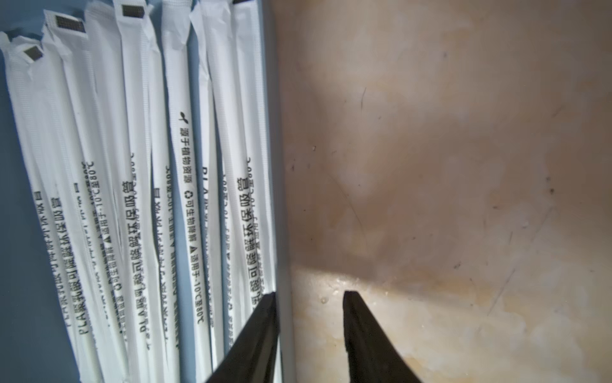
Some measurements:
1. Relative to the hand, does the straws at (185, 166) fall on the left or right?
Left
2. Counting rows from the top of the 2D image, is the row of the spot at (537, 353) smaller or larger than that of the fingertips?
Larger
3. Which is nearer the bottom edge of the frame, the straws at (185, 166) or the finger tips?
The finger tips
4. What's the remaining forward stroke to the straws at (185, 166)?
1.8 inches
